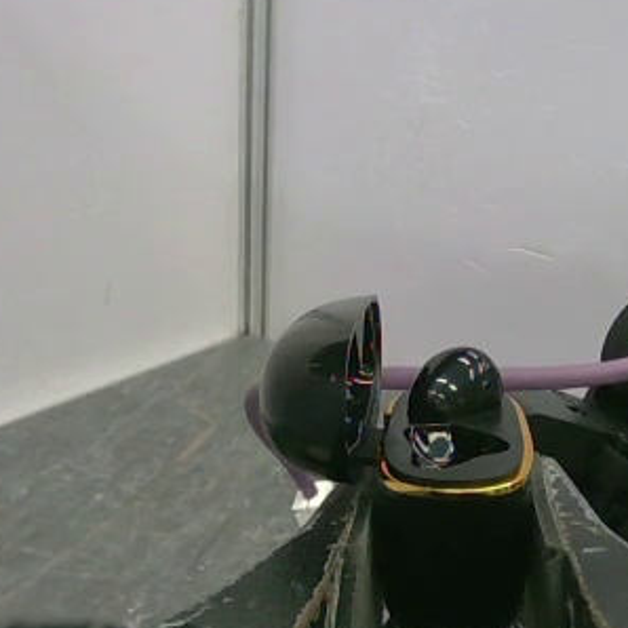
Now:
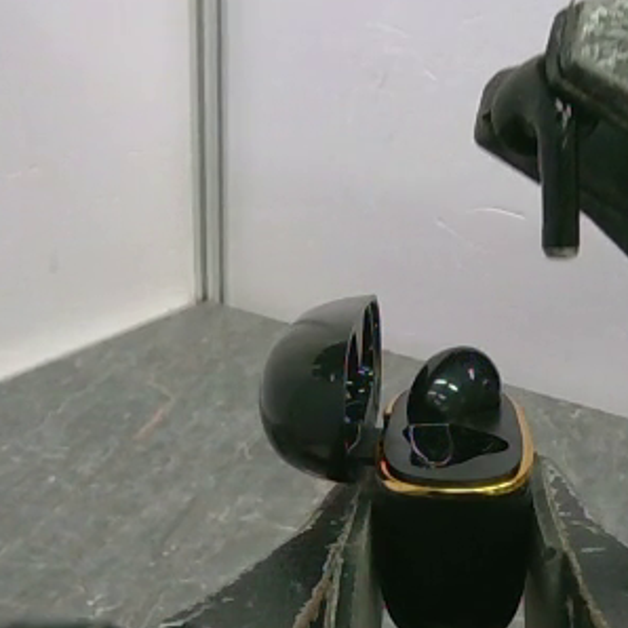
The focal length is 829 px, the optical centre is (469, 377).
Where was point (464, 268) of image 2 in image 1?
[493, 306]
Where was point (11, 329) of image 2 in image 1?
[66, 357]
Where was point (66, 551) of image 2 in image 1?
[110, 562]
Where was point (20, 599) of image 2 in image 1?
[66, 605]
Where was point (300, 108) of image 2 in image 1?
[341, 154]
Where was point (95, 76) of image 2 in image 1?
[152, 124]
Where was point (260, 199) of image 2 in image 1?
[301, 238]
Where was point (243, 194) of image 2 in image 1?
[285, 234]
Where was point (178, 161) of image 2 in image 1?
[225, 202]
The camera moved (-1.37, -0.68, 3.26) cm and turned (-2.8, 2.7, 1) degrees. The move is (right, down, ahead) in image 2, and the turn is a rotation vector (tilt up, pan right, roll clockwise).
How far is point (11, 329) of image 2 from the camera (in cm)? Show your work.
Match in image 1: (66, 357)
Lens distortion: small
Corrected for the turn = (66, 357) rotated by (2.8, -2.7, -1) degrees = (15, 323)
Disparity in y = 323 - 329 = -6 px, too small to triangulate
Depth by eye ≈ 78.0 cm
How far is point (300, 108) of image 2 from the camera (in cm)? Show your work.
Match in image 1: (341, 154)
Lens distortion: small
Corrected for the turn = (341, 154) rotated by (2.8, -2.7, -1) degrees = (294, 110)
Disparity in x = 294 - 300 = -6 px, too small to triangulate
Depth by eye ≈ 89.8 cm
